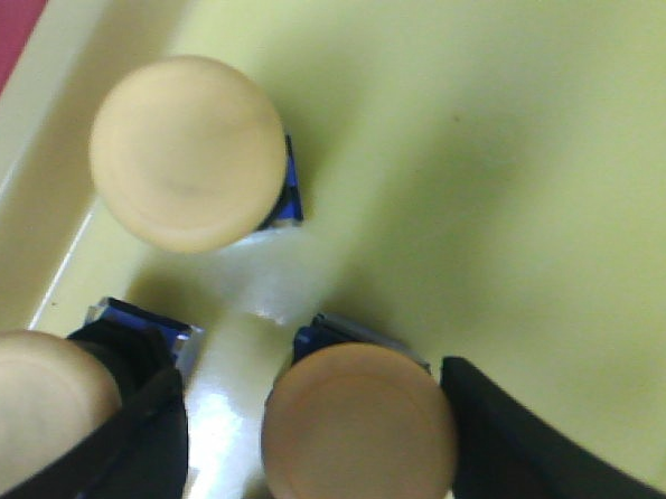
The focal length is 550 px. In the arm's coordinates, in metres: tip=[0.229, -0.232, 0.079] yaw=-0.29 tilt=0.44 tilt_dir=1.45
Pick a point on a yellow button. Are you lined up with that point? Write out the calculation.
Yellow button: pixel (187, 150)
Where the gripper would land: (320, 406)
Error right in the image ≈ -0.024 m
Error up in the image ≈ 0.051 m
Image right, in the arm's axes = (cos(yaw), sin(yaw)) = (cos(-0.29), sin(-0.29)) = (0.958, -0.286)
Image up, in the arm's axes = (-sin(yaw), cos(yaw)) = (0.286, 0.958)
Move = error right * image right + error up * image up = -0.024 * (0.958, -0.286) + 0.051 * (0.286, 0.958) = (-0.008, 0.056) m
Goal = tip + move = (0.229, -0.232) + (-0.008, 0.056) = (0.221, -0.176) m
Distance to move = sqrt((-0.008)^2 + 0.056^2) = 0.057 m
Lined up (within 0.02 m)? 0.057 >= 0.02, so no
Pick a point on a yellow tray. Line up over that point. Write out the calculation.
Yellow tray: pixel (480, 142)
Where the gripper would land: (320, 406)
Error right in the image ≈ 0.049 m
Error up in the image ≈ 0.072 m
Image right, in the arm's axes = (cos(yaw), sin(yaw)) = (cos(-0.29), sin(-0.29)) = (0.958, -0.286)
Image up, in the arm's axes = (-sin(yaw), cos(yaw)) = (0.286, 0.958)
Move = error right * image right + error up * image up = 0.049 * (0.958, -0.286) + 0.072 * (0.286, 0.958) = (0.068, 0.055) m
Goal = tip + move = (0.229, -0.232) + (0.068, 0.055) = (0.297, -0.177) m
Distance to move = sqrt(0.068^2 + 0.055^2) = 0.087 m
Lined up already (within 0.02 m)? 0.087 >= 0.02, so no
